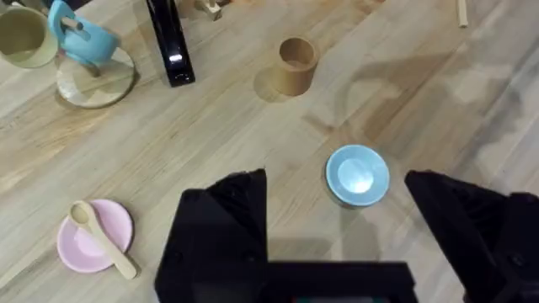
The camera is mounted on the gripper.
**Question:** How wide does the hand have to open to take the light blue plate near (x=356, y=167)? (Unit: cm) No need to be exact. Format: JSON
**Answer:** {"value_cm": 8}

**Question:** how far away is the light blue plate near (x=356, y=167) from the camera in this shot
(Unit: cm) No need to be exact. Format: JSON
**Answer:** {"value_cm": 39}

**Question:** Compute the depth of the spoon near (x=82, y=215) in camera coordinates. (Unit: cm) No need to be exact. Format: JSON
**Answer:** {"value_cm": 34}

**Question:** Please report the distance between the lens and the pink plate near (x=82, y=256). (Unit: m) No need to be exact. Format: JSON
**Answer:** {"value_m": 0.33}

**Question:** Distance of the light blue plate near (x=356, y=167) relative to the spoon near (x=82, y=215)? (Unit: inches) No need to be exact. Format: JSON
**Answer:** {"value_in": 13}

